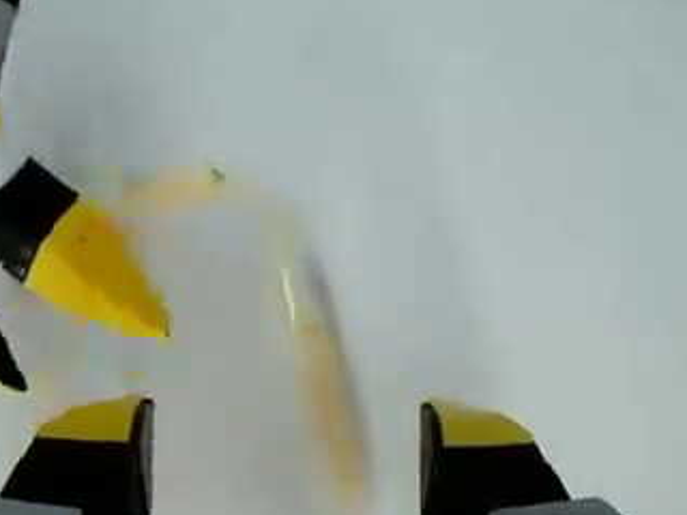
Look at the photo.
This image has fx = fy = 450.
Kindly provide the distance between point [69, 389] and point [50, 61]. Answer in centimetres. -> 25.8
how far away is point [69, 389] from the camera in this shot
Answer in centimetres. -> 22.1
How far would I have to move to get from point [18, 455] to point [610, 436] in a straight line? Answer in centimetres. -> 33.5
